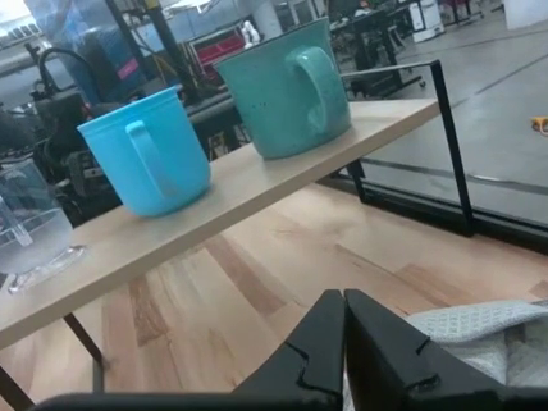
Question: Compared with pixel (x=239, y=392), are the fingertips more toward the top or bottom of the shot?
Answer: Top.

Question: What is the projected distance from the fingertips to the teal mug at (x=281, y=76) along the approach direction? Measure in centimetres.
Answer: 26.6 cm.

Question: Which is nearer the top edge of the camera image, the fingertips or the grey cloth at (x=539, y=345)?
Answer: The fingertips.

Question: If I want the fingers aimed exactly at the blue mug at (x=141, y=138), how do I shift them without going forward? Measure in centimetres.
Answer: 13.1 cm to the left; 1.2 cm up.

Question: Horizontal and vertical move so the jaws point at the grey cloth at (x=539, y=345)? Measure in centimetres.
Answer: 13.8 cm to the right; 10.0 cm down.

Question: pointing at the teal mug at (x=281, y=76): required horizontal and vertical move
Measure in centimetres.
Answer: 2.7 cm to the left; 5.6 cm up.

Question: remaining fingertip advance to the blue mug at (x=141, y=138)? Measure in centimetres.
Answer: 22.0 cm.

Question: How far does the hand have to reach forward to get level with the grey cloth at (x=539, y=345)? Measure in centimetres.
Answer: 12.1 cm.

